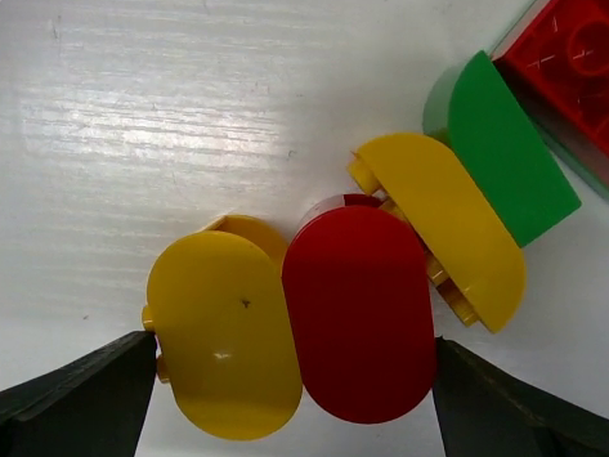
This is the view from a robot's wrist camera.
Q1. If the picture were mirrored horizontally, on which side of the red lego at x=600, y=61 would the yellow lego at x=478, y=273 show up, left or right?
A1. right

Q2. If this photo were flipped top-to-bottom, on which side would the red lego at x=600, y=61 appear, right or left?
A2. right

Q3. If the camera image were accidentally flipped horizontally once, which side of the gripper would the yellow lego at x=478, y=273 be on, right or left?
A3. left

